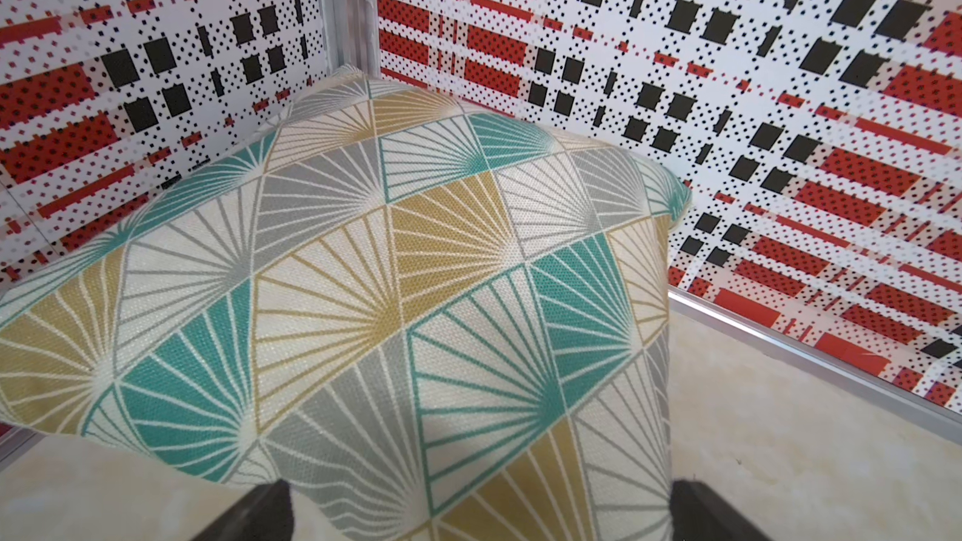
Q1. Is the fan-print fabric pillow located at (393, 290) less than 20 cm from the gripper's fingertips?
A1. yes

